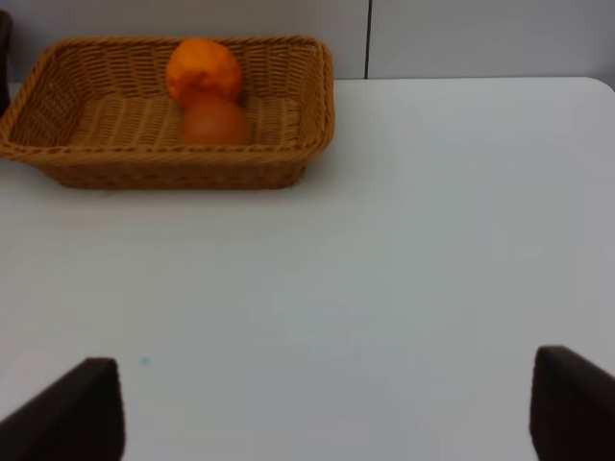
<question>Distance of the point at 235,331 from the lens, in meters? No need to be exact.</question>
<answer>0.44 m</answer>
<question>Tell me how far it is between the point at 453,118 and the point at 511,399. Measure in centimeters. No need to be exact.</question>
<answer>33 cm</answer>
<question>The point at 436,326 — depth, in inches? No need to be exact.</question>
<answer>17 in</answer>
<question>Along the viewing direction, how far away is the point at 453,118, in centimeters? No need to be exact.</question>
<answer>62 cm</answer>
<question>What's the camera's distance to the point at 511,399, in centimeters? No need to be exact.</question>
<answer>40 cm</answer>
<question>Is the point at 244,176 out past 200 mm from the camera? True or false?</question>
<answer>true</answer>
